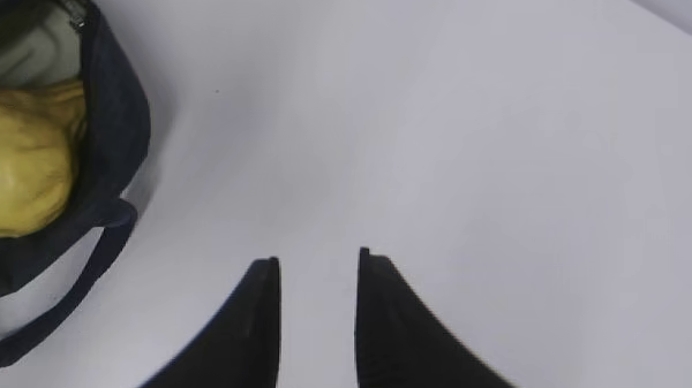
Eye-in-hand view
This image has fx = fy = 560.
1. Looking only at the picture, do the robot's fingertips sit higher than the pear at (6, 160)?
no
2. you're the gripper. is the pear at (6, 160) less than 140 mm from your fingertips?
no
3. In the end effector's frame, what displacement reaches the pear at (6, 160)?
left: 132 mm; down: 21 mm; forward: 130 mm
